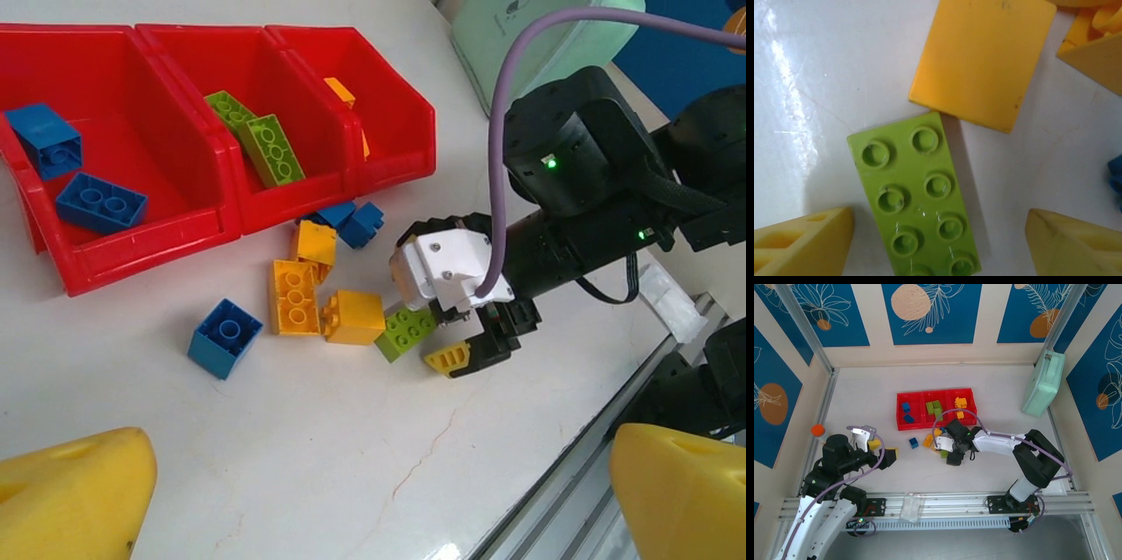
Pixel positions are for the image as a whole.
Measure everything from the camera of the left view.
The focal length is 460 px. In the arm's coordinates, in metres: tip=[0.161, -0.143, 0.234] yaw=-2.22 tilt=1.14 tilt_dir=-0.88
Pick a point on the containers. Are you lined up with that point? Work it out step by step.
Containers: pixel (128, 251)
Where the gripper would land if lowered vertically: (207, 556)
Gap right in the picture ≈ -0.088 m
Gap up in the picture ≈ 0.157 m
Picture right, in the arm's axes = (cos(yaw), sin(yaw)) = (cos(-2.22), sin(-2.22)) = (-0.605, -0.797)
Picture up, in the arm's axes = (-sin(yaw), cos(yaw)) = (0.797, -0.605)
Move = gap right × picture right + gap up × picture up = -0.088 × (-0.605, -0.797) + 0.157 × (0.797, -0.605) = (0.178, -0.025) m
Goal = tip + move = (0.161, -0.143) + (0.178, -0.025) = (0.339, -0.168) m
Distance to move = √(0.178² + (-0.025)²) = 0.180 m
Lined up (within 0.02 m)? 0.180 ≥ 0.02, so no
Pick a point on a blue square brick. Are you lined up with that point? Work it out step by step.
Blue square brick: pixel (224, 338)
Where the gripper would land if lowered vertically: (207, 556)
Gap right in the picture ≈ -0.019 m (as if seen from straight overhead; perspective puts the point's pixel right of the landing spot)
Gap up in the picture ≈ 0.116 m
Picture right, in the arm's axes = (cos(yaw), sin(yaw)) = (cos(-2.22), sin(-2.22)) = (-0.605, -0.797)
Picture up, in the arm's axes = (-sin(yaw), cos(yaw)) = (0.797, -0.605)
Move = gap right × picture right + gap up × picture up = -0.019 × (-0.605, -0.797) + 0.116 × (0.797, -0.605) = (0.104, -0.055) m
Goal = tip + move = (0.161, -0.143) + (0.104, -0.055) = (0.265, -0.198) m
Distance to move = √(0.104² + (-0.055)²) = 0.118 m
Lined up (within 0.02 m)? 0.118 ≥ 0.02, so no
